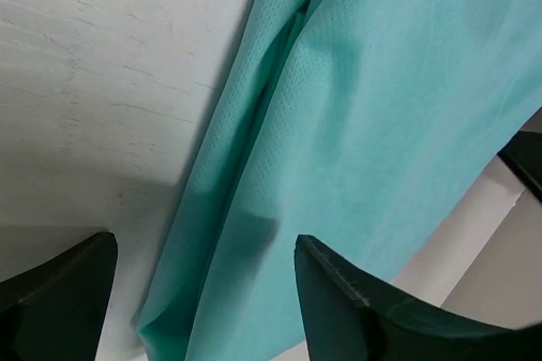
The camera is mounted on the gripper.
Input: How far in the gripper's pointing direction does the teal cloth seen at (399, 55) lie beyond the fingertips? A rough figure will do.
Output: The teal cloth lies ahead of the gripper tips, along the gripper axis, by 0.06 m.
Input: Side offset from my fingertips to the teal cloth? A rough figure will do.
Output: Relative to the jaws, the side-to-side position of the teal cloth is 0.08 m to the right.
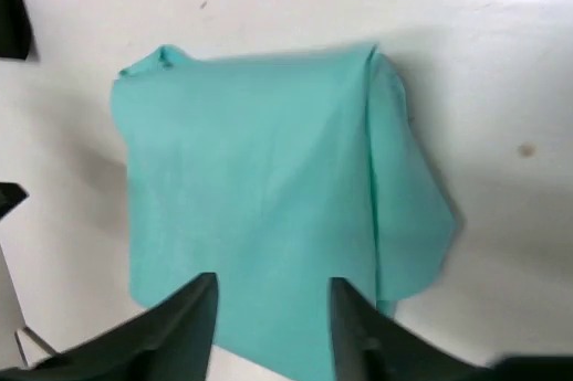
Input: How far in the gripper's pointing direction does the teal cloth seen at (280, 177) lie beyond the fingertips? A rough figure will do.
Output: The teal cloth lies ahead of the gripper tips, along the gripper axis, by 0.10 m.
